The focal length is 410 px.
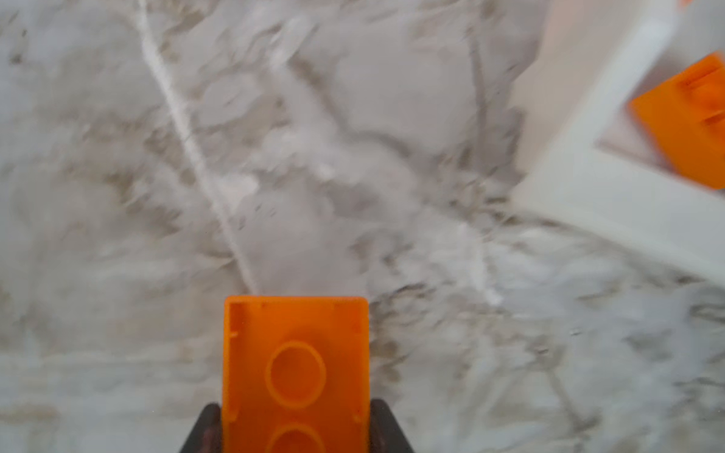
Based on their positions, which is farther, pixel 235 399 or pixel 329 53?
pixel 329 53

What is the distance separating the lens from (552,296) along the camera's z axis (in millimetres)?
195

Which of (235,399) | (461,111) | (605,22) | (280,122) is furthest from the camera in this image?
(461,111)

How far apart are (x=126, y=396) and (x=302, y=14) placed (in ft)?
0.567

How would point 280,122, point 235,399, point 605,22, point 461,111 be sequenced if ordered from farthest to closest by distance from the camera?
1. point 461,111
2. point 280,122
3. point 605,22
4. point 235,399

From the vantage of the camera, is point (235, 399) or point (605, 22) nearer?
point (235, 399)

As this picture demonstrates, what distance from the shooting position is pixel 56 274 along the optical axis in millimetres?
146

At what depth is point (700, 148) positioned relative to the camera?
0.651 ft

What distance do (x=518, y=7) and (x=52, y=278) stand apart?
0.247 m

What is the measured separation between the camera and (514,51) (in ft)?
0.699

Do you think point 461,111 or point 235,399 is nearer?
point 235,399

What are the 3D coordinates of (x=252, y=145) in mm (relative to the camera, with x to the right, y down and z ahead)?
(-49, -33, 174)

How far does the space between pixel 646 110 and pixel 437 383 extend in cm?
15.2

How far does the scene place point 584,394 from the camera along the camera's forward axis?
0.626 ft

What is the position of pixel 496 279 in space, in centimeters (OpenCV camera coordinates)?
(5.5, 2.0, 19.0)

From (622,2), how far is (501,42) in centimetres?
7.5

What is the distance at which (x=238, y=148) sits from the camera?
0.564 feet

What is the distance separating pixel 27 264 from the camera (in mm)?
144

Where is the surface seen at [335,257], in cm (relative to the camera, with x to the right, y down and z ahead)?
(-1.3, 1.2, 17.5)

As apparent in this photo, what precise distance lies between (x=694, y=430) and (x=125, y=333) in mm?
234

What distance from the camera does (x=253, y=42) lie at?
182 millimetres

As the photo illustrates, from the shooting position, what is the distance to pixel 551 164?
15.6 cm

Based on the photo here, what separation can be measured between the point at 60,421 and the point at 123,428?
0.076 ft
